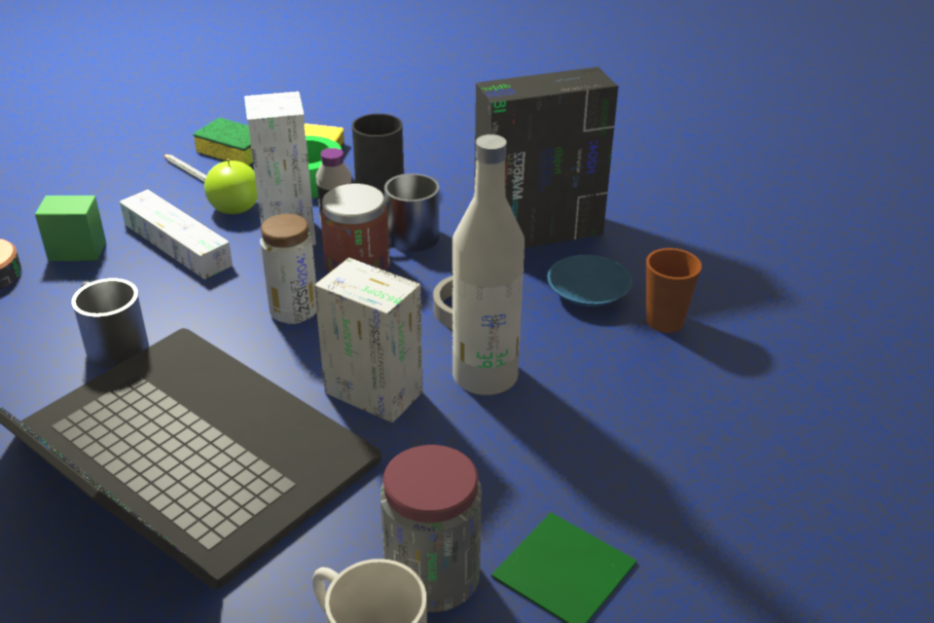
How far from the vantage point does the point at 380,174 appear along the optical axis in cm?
152.6

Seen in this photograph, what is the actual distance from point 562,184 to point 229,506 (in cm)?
62.4

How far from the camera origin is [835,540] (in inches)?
40.32

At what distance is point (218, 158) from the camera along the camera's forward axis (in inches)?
64.12

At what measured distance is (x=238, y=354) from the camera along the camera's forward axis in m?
1.246

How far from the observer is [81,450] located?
1.098 meters

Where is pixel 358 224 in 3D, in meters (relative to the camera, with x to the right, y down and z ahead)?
(-0.136, -0.109, 1.313)

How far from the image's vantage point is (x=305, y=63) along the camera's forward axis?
192.0 cm

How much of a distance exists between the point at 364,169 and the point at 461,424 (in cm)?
52.0

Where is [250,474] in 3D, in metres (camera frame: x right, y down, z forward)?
(-0.221, 0.167, 1.071)

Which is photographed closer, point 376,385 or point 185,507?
point 185,507

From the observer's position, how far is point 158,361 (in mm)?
1215

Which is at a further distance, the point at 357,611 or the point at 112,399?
the point at 112,399

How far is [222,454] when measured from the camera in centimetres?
109.4

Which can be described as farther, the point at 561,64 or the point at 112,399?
the point at 561,64

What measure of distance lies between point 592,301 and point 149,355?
546 millimetres

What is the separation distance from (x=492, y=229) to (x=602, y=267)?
0.339 meters
